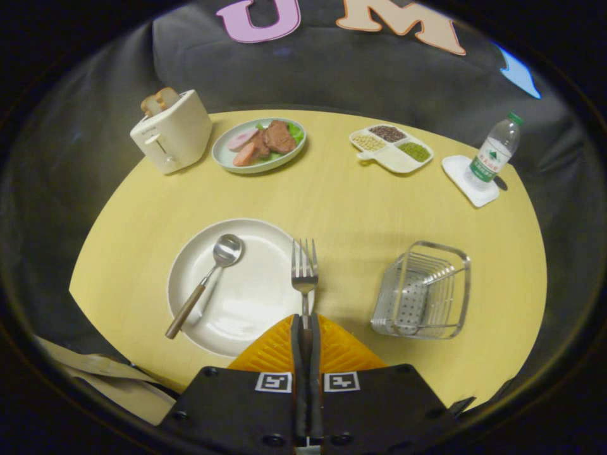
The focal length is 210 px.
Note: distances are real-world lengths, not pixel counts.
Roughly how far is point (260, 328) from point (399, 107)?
2.327 ft

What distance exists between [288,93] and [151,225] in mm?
606

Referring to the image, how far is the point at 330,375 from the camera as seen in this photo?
0.201 ft

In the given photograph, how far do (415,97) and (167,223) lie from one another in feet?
2.395

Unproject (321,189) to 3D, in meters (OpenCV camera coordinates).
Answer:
(0.031, -0.076, 0.354)

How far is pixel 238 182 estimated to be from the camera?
1.249 ft

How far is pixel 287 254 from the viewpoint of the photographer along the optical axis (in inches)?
11.13

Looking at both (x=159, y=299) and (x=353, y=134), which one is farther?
(x=353, y=134)

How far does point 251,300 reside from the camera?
0.257 metres

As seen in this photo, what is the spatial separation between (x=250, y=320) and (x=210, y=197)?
0.265 metres

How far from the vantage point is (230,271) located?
0.917 ft

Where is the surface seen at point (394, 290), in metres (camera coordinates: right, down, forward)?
(0.090, 0.071, 0.182)

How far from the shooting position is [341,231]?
30.8cm

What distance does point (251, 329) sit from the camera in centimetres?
23.5

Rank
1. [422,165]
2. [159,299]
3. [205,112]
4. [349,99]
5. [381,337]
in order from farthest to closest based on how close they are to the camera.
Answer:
1. [349,99]
2. [205,112]
3. [422,165]
4. [159,299]
5. [381,337]

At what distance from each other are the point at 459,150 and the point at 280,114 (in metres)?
0.525

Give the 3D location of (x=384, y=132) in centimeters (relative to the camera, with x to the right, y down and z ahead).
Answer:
(18.9, -26.1, 41.8)

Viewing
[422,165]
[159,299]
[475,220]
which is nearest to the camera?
[159,299]

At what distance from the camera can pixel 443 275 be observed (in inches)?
8.46

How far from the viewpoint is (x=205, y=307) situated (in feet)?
0.828

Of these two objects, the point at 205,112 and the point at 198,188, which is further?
the point at 205,112

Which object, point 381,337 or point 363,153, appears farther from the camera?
point 363,153

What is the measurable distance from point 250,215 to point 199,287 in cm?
15.9
